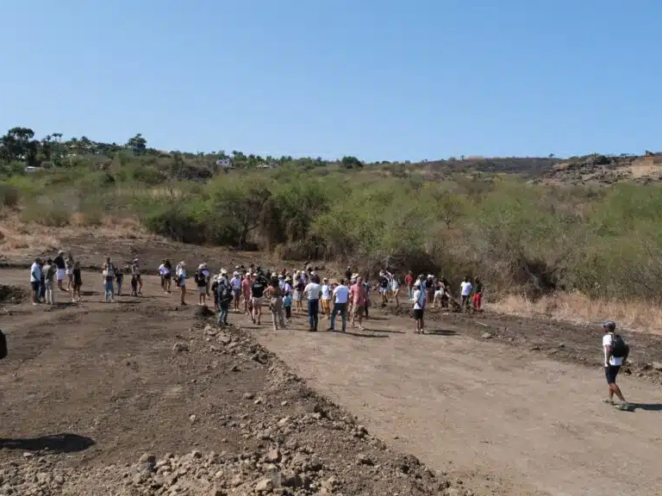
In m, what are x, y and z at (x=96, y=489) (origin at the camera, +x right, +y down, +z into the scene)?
(-2.53, 2.61, 7.49)

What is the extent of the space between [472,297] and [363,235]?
30.8 feet

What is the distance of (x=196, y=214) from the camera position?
48318mm

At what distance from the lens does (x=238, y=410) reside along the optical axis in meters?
10.6

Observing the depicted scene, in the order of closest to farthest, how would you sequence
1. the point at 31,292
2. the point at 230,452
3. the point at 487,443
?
1. the point at 230,452
2. the point at 487,443
3. the point at 31,292

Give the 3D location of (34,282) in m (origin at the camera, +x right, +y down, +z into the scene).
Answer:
(-9.26, 1.07, 21.81)

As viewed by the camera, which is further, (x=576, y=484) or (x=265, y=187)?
(x=265, y=187)

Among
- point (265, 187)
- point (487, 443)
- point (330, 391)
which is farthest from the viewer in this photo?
point (265, 187)

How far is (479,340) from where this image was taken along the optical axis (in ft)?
63.9

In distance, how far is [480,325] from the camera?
22302 mm

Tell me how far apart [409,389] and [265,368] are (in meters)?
2.93

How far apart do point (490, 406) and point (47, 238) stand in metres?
33.9

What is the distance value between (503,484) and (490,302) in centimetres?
1977

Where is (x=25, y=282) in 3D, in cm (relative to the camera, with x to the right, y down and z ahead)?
(-1193, 136, 2723)

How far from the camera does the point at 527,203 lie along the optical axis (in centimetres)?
3612

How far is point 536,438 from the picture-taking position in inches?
417

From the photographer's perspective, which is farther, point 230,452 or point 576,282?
point 576,282

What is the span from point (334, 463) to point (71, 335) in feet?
35.5

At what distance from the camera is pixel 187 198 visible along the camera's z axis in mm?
52635

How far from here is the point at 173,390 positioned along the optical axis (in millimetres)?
11814

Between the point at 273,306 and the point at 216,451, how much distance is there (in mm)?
10826

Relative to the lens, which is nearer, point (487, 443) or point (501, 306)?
point (487, 443)

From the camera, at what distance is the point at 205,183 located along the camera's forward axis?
5976 centimetres
